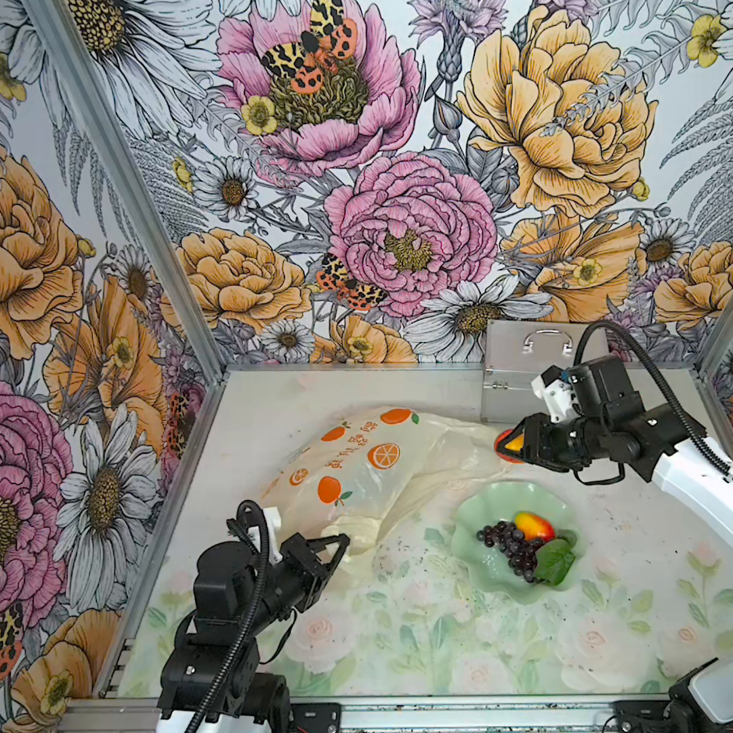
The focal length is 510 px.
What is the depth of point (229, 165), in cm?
92.2
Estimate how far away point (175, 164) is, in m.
0.919
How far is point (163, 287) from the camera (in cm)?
106.1
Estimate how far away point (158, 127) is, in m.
0.875
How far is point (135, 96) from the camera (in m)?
0.837
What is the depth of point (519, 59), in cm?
80.9
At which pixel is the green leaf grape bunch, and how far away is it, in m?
(545, 561), 0.848 m
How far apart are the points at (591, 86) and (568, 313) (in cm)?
45.9
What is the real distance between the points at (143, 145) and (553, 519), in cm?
97.9
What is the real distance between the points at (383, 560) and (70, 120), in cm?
87.0
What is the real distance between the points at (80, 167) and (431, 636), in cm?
94.0
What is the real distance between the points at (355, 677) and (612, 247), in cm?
92.4
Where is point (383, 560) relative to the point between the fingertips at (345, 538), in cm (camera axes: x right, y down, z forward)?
3.5, 8.4, 17.9
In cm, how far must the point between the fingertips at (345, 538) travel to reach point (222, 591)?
23.0
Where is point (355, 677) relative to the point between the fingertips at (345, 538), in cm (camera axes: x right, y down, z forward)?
0.7, 23.0, 5.2
